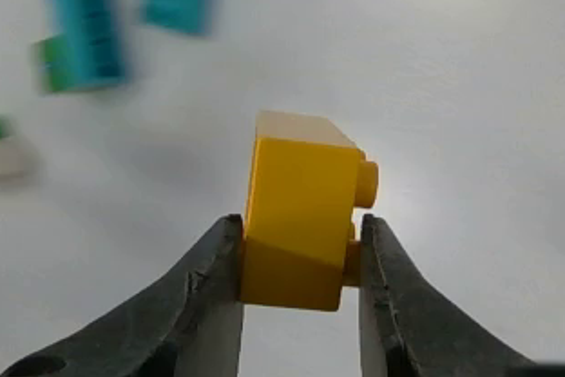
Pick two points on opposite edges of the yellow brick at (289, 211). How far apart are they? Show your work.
Real span ≈ 2.0 cm
Opposite edges: (247, 206), (351, 219)
Apparent span = √((351 − 247)² + (219 − 206)²) = 105 px
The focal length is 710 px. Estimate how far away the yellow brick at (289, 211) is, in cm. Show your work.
Distance = focal length × real span / apparent span = 710 × 2.0 / 105 = 13.5 cm
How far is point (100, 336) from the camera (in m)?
0.086
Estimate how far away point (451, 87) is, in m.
0.343
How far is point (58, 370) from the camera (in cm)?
7.2
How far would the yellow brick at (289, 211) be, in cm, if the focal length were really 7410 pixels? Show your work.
Distance = focal length × real span / apparent span = 7410 × 2.0 / 105 = 141.1 cm
